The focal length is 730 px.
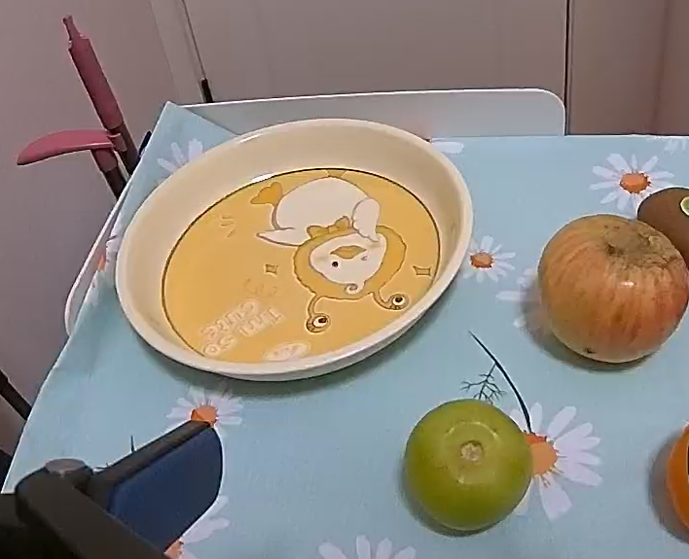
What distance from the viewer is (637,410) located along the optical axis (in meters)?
0.322

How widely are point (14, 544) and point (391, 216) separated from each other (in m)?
0.361

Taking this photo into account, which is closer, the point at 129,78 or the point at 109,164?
the point at 109,164

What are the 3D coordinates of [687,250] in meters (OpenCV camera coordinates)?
(0.179, -0.015, 0.351)

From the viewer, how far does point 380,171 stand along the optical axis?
18.06 inches

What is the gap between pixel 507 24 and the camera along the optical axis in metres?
1.324

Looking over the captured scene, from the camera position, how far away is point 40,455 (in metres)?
0.344

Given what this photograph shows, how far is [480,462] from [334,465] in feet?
0.275

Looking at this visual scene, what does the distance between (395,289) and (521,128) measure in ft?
0.519

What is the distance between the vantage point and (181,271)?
0.432 m

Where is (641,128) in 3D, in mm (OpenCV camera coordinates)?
(635, -327, 1450)

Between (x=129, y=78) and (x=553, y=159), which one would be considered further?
(x=129, y=78)

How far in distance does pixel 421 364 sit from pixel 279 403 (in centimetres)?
7.5

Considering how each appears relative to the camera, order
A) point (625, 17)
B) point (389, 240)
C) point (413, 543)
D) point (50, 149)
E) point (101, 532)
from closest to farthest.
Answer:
point (101, 532)
point (413, 543)
point (389, 240)
point (50, 149)
point (625, 17)

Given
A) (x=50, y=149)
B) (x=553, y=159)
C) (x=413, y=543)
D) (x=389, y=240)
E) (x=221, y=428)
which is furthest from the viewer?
(x=50, y=149)

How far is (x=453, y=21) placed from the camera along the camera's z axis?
1340mm

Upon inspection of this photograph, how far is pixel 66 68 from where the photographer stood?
1.125 m

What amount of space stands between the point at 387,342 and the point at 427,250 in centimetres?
8.8

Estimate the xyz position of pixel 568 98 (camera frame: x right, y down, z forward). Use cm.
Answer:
(46.1, -37.9, 142.9)

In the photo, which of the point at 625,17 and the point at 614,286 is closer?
the point at 614,286

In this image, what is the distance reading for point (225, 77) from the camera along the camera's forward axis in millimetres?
1519

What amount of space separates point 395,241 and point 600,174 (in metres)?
0.143

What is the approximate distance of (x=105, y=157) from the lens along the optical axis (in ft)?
2.217
